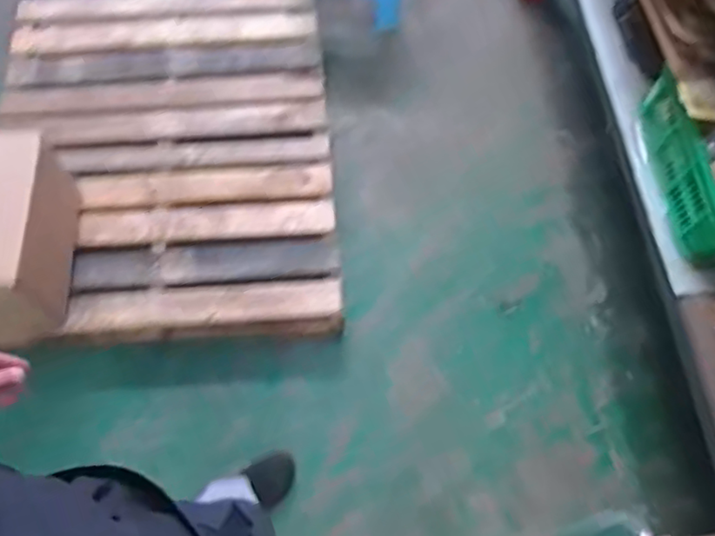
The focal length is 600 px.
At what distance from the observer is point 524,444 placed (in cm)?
133.0

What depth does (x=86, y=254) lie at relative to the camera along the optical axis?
4.391 ft

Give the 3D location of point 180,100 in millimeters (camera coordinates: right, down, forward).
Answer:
(-454, -430, 1512)

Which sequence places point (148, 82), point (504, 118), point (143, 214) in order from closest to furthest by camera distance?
point (143, 214) < point (148, 82) < point (504, 118)

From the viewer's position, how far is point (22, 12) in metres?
1.59

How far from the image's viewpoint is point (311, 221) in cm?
138.9

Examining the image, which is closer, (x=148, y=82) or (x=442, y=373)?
(x=442, y=373)

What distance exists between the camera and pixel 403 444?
1286 millimetres

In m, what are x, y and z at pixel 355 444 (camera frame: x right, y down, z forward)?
(-0.006, 0.372, 1.280)

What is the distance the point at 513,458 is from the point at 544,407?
0.14 metres

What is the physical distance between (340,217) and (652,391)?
81.1 cm

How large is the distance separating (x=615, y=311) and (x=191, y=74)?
1.21 m

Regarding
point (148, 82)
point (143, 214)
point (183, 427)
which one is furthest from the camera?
point (148, 82)

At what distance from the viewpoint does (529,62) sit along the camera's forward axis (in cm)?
175.6

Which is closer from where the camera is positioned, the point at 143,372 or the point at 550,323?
the point at 143,372

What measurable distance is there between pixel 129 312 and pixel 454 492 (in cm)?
79.0

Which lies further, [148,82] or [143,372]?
[148,82]

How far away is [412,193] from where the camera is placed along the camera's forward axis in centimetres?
159.0

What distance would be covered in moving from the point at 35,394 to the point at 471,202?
44.74 inches

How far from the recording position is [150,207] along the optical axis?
139.6 cm

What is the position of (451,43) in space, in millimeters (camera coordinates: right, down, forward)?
(285, -683, 1835)

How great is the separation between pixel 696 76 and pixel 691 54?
4.1cm

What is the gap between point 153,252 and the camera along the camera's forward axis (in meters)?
1.36
